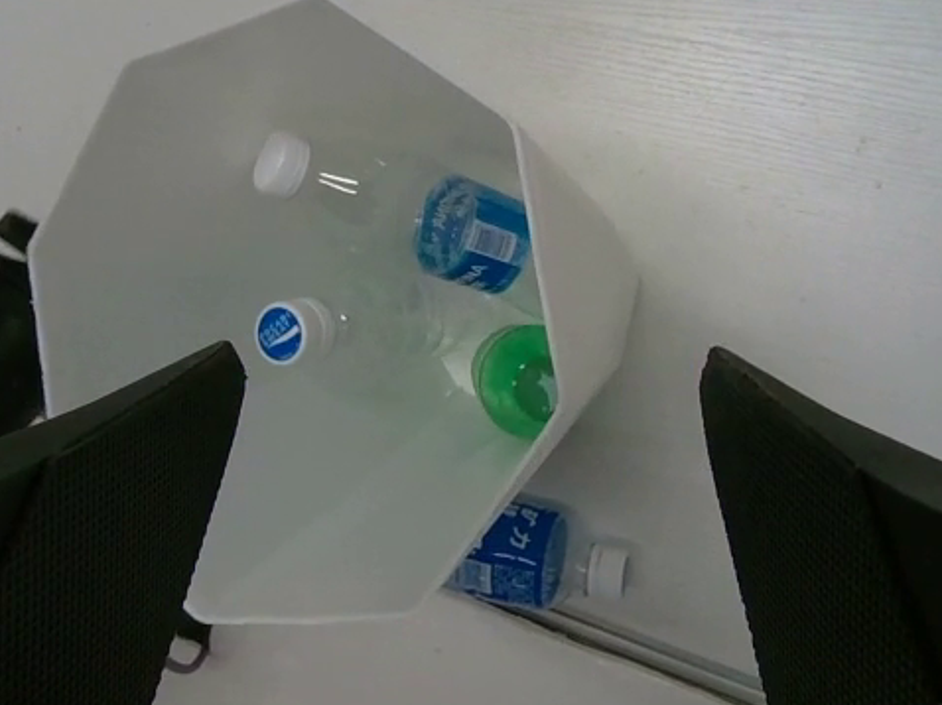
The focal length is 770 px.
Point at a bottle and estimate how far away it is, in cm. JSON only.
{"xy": [533, 562], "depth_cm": 46.7}
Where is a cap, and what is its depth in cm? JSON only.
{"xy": [607, 558], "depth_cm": 47.5}
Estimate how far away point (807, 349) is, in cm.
47.0
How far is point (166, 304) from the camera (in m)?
0.35
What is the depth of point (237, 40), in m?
0.28
